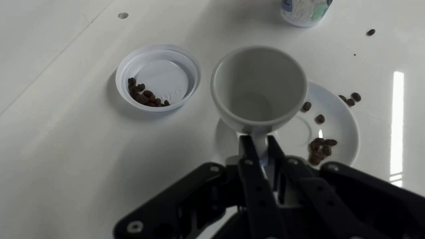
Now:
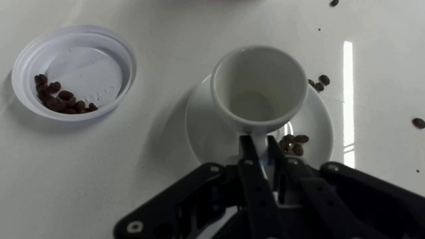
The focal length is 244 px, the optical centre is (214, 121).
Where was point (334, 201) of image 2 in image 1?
on the gripper
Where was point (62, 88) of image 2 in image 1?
[146, 88]
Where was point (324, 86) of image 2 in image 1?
[355, 102]
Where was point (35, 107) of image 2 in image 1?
[128, 99]
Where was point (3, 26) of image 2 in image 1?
[108, 42]
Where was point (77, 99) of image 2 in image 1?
[155, 97]
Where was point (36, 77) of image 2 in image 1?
[128, 79]
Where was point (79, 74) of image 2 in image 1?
[158, 79]
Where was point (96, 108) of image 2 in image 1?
[169, 104]
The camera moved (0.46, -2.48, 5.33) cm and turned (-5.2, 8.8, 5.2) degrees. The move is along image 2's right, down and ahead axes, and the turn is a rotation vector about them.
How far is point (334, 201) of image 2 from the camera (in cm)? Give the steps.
Same point in image 1: it moves with the camera, so can't triangulate
Depth by eye ≈ 9.0 cm
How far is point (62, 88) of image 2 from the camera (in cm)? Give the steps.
Same point in image 1: (146, 88)
Lens distortion: small
Corrected for the turn = (146, 88) rotated by (5.2, -8.8, -5.2) degrees = (98, 71)
Parallax in x = 98 − 62 = 36 px
Pixels from centre = 98 − 214 = -116 px
Depth = (focal length × move right − pixels from centre × move ahead) ÷ parallax = (244 × 0.46 − (-116) × 5.33) ÷ 36 = (112.24 − (-618.28)) ÷ 36 = 730.52 ÷ 36 = 20.3 cm
